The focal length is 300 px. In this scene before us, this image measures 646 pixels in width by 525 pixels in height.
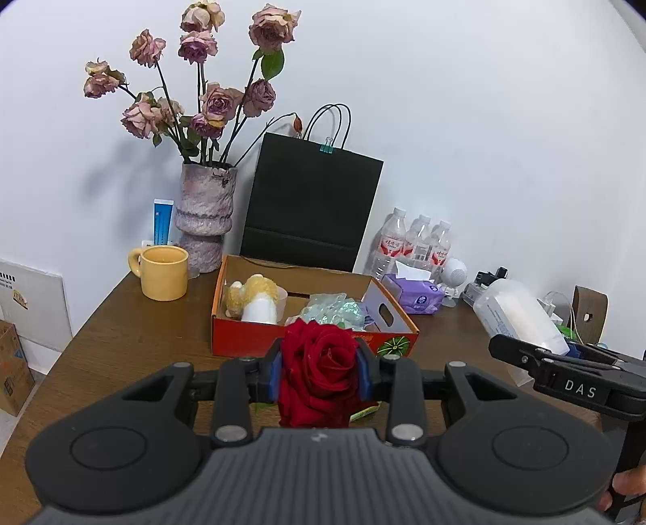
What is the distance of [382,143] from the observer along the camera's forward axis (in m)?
0.695

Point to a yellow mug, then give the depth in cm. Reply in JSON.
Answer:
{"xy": [163, 278], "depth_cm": 48.7}

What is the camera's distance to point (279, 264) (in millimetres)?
616

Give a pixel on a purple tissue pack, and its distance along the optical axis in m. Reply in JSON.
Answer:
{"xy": [416, 297], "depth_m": 0.686}

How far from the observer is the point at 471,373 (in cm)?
8.5

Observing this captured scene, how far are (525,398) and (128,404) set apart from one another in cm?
10.6

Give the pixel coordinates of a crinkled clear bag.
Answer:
[334,311]

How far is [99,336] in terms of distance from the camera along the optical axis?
0.364 metres

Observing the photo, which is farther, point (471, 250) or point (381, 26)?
point (471, 250)

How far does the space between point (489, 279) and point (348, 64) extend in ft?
2.448

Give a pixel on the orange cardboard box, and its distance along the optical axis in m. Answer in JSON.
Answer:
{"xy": [250, 335], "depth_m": 0.408}

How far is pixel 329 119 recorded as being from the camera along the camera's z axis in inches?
25.77

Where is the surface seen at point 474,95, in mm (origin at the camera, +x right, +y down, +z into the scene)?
(431, -494, 661)

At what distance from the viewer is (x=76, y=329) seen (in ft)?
2.512

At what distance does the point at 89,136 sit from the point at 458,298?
3.918ft

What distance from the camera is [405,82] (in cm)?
63.4

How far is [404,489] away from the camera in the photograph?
42 mm

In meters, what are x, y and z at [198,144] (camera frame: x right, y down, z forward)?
(-0.245, -0.254, 0.531)

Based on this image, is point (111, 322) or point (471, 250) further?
point (471, 250)

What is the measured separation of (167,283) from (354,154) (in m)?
0.442

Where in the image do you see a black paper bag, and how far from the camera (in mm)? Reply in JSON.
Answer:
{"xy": [311, 210], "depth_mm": 617}

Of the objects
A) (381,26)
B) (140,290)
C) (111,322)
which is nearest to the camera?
(111,322)
